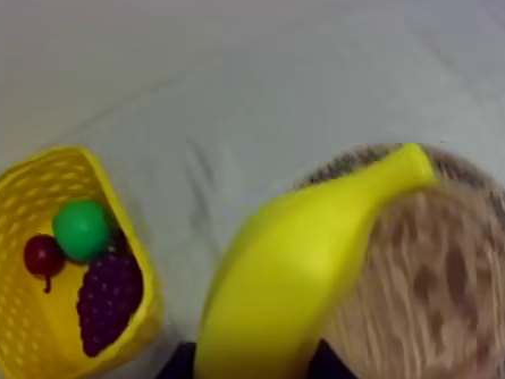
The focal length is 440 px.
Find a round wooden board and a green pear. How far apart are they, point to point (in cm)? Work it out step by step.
Round wooden board: at (454, 300), depth ≈ 43.5 cm
Green pear: at (83, 228), depth ≈ 44.9 cm
Difference across the image ≈ 41.0 cm
Depth difference = 44.9 − 43.5 = 1.4 cm
Distance = √(difference across the image² + depth difference²) = √(41.0² + 1.4²) = 41.0 cm
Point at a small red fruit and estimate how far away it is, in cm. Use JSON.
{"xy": [43, 255], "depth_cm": 45.9}
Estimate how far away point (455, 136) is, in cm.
50.1
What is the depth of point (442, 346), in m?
0.42
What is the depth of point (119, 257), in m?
0.45
